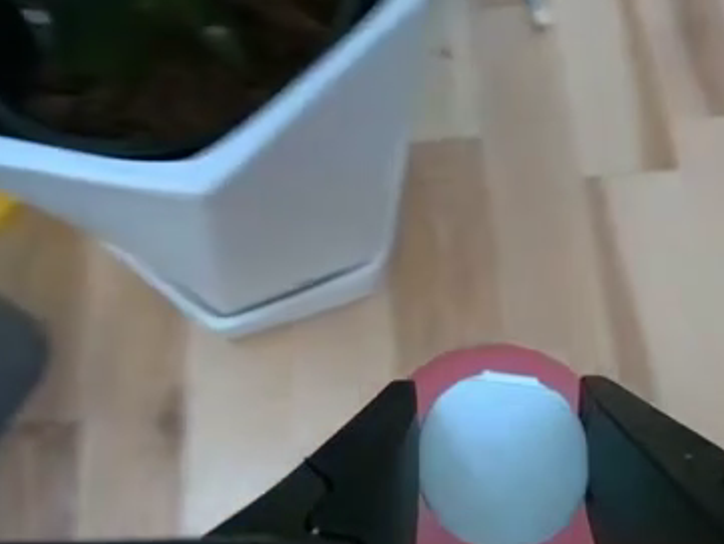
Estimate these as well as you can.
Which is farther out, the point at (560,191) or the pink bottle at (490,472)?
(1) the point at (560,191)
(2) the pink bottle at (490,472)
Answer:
1
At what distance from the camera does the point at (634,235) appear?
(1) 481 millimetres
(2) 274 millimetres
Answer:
2
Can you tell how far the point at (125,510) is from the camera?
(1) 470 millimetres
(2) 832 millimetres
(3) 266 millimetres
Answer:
3
